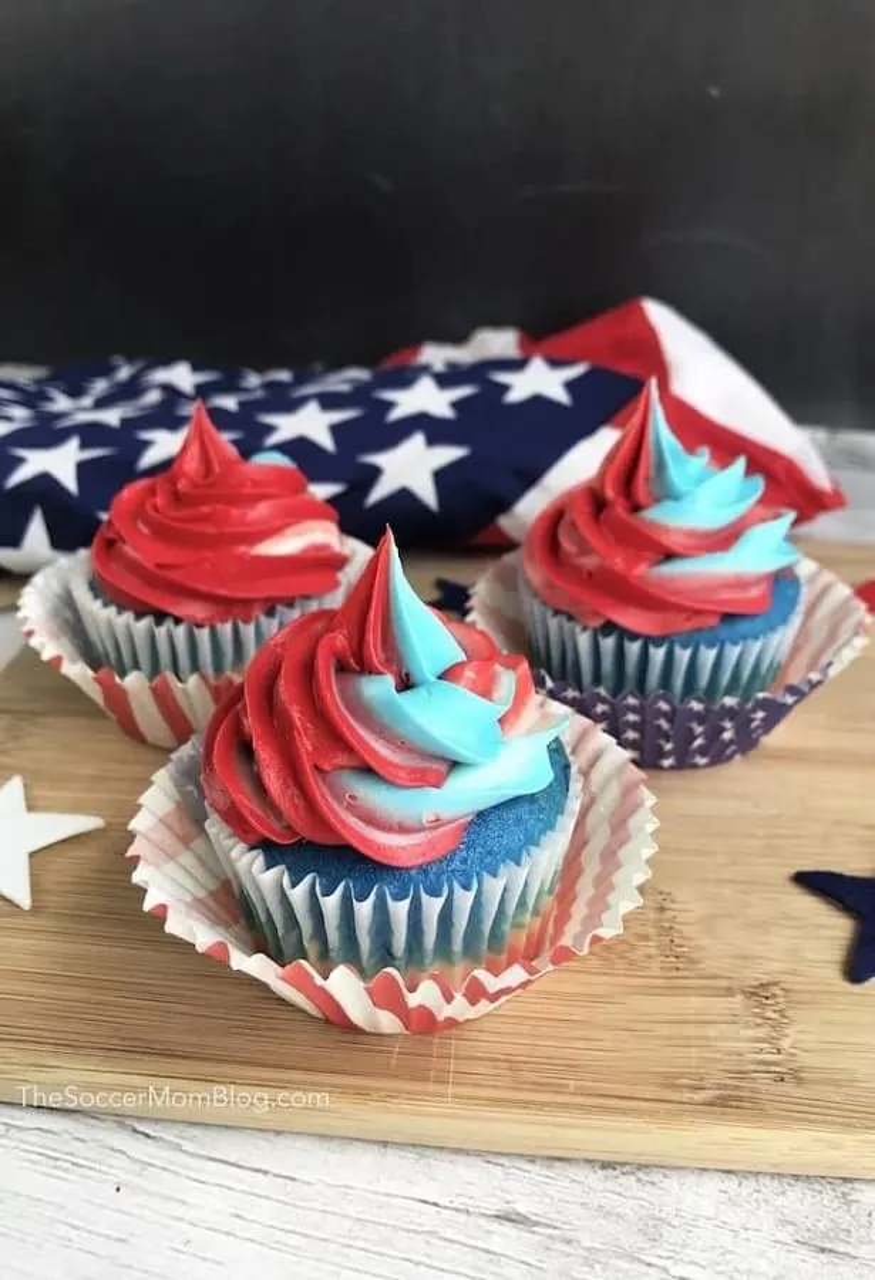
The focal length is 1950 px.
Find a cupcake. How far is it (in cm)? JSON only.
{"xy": [390, 790], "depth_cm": 32.6}
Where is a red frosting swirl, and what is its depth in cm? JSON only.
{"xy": [333, 734], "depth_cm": 32.9}
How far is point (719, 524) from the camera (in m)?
0.401
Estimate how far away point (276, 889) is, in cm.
33.3
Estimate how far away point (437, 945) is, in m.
0.340
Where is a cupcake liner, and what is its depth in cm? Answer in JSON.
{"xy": [397, 993], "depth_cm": 32.8}
